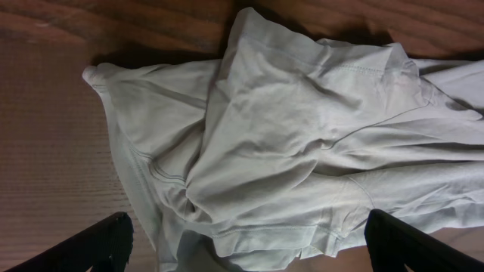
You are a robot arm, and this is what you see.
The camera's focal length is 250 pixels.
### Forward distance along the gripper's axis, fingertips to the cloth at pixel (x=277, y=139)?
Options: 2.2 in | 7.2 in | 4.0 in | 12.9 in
4.0 in

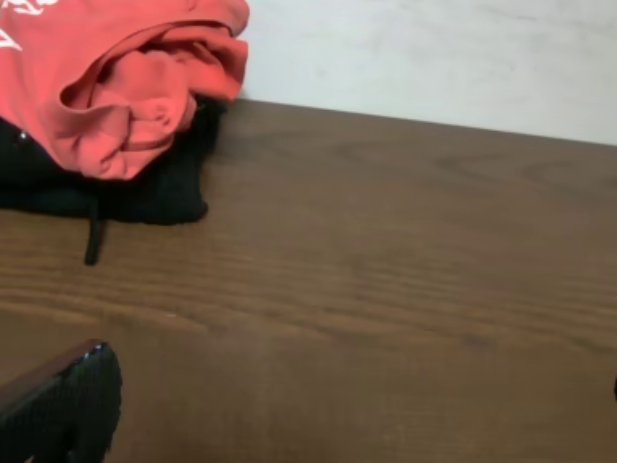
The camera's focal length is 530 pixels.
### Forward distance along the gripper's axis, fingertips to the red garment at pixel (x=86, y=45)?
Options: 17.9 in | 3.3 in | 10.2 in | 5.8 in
10.2 in

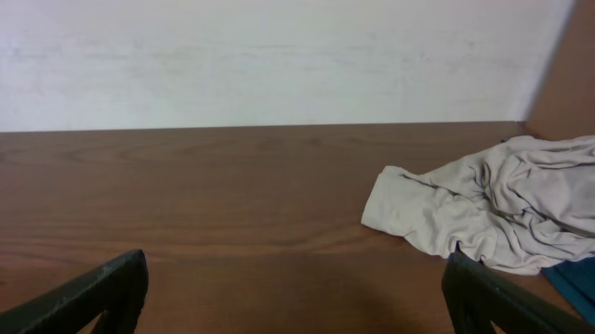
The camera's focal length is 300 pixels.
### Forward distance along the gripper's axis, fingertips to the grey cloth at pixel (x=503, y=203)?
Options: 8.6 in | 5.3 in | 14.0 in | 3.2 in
8.6 in

